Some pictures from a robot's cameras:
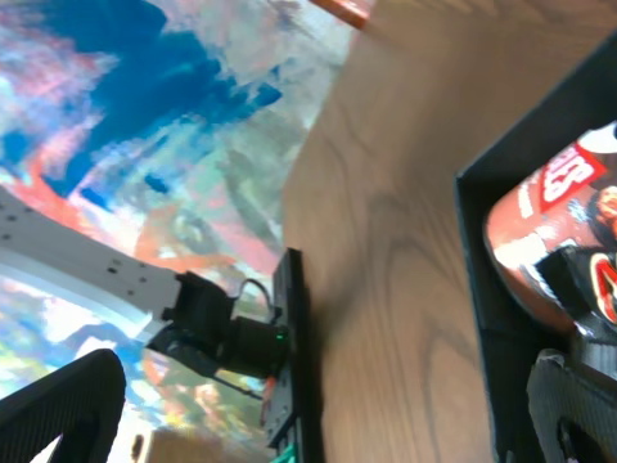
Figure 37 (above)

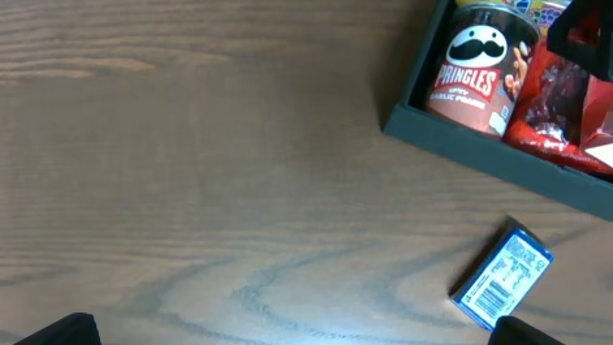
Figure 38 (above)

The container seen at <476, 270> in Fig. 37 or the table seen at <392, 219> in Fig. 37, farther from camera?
The table sits farther back.
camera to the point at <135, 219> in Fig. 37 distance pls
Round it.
Estimated at 1.06 meters.
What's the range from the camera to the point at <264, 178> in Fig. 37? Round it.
Approximately 1.01 meters.
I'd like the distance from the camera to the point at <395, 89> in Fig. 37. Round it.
Approximately 0.52 meters.
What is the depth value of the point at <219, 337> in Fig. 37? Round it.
Estimated at 0.44 meters.
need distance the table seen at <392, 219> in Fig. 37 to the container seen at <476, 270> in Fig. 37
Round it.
Just about 0.25 meters.
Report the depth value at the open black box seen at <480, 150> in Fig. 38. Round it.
Close to 0.31 meters.
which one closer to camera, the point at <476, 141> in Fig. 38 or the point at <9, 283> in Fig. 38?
The point at <476, 141> in Fig. 38 sits closer.
